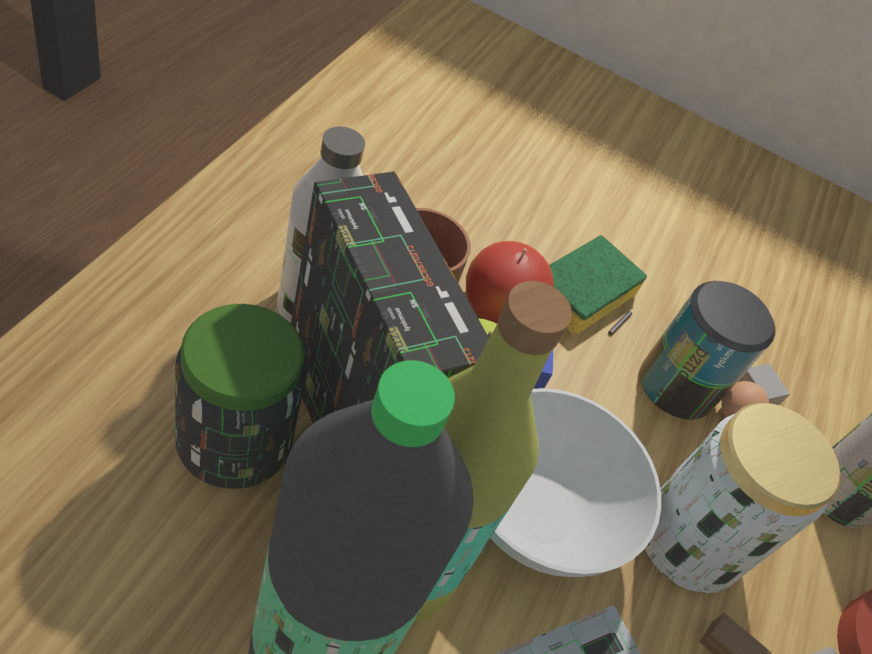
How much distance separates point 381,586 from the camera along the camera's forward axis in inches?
14.56

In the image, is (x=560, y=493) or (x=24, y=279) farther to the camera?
(x=24, y=279)

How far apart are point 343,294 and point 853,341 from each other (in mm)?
586

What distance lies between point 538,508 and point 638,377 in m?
0.18

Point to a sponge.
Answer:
(595, 281)

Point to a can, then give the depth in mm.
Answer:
[706, 349], 693 mm

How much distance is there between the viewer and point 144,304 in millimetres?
706

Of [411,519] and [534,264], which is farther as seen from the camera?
[534,264]

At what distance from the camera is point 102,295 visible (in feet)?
2.30

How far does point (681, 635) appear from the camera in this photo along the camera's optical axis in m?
0.64

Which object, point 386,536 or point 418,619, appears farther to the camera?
point 418,619

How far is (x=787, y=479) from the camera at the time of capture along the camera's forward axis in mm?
563

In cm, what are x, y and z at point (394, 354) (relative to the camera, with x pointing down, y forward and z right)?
(1.6, 49.4, -2.4)

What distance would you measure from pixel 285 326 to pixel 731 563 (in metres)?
0.35

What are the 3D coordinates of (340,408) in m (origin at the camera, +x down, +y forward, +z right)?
(0.057, 0.604, -0.067)

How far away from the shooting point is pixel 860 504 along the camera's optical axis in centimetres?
70.1

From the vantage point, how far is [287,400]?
1.848ft

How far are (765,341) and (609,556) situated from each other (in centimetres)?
21.5

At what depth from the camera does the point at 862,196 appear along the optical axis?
1043 mm
